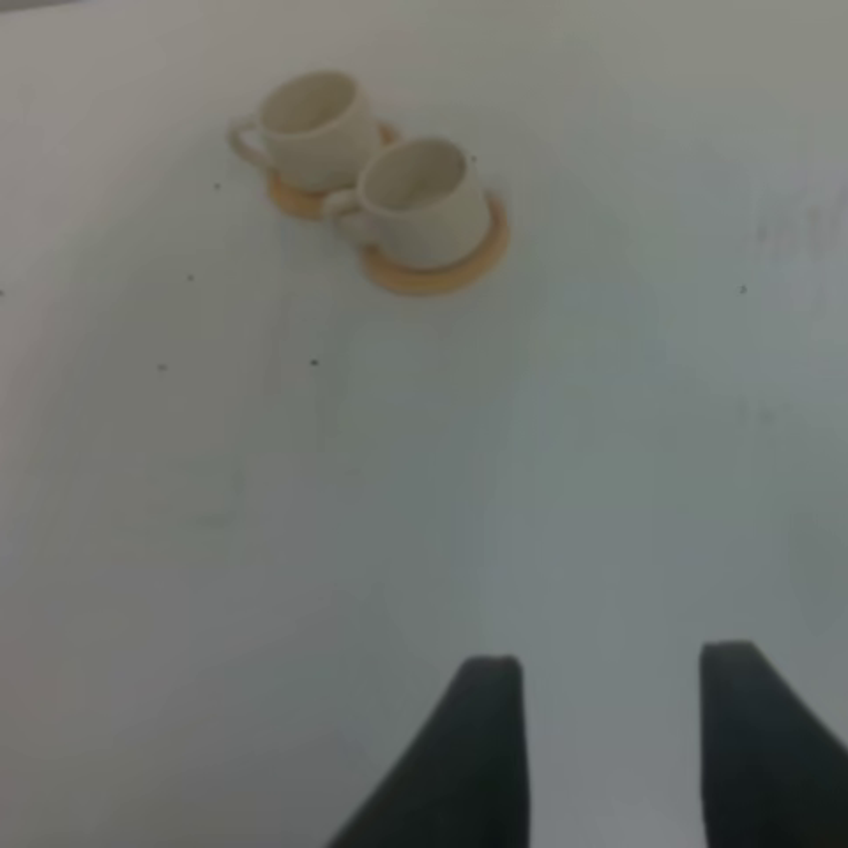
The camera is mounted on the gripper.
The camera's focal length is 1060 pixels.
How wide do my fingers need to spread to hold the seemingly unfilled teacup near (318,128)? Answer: 5.4 centimeters
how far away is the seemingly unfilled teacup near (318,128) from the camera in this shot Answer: 46.7 centimeters
